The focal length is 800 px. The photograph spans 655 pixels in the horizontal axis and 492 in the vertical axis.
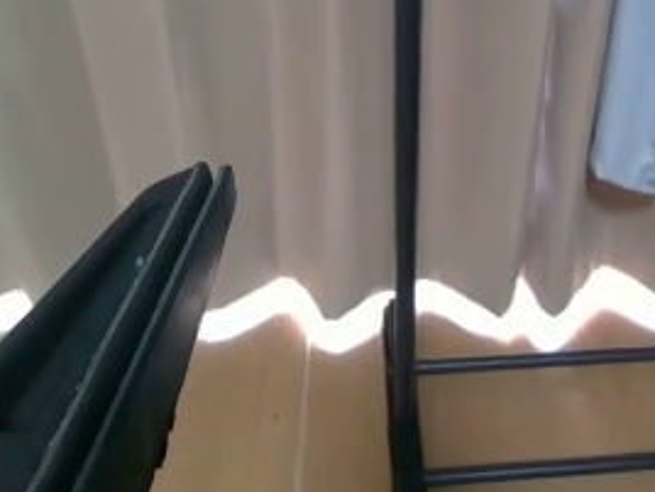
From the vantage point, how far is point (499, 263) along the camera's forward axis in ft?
3.35

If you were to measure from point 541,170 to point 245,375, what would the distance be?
1.501ft

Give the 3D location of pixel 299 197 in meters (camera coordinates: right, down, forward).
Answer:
(-0.031, -0.063, 1.000)

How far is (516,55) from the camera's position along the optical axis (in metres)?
0.83

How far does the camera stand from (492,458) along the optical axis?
92.3 cm

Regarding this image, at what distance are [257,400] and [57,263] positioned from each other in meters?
0.31

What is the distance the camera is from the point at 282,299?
1124 mm

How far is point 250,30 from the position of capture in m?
0.87

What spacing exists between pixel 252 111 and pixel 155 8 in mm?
164

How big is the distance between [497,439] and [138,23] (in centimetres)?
61.0

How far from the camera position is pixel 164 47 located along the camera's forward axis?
33.18 inches

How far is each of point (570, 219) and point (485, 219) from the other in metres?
0.11

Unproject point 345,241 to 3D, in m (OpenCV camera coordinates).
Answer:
(0.026, -0.008, 1.008)

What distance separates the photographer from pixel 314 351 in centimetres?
108.0

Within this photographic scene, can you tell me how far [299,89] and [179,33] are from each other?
13.8cm

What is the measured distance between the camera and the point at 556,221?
0.96m

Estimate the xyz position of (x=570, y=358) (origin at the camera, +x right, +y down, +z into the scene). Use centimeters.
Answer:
(31.7, 14.6, 101.2)

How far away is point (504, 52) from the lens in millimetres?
839
